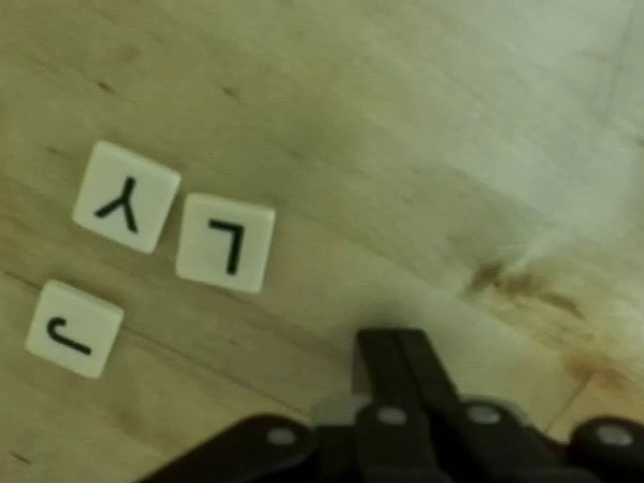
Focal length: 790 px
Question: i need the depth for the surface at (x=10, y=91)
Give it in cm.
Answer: 15.9

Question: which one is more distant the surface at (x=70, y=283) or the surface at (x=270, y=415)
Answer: surface at (x=70, y=283)

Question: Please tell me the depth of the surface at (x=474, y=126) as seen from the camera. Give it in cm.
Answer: 15.8

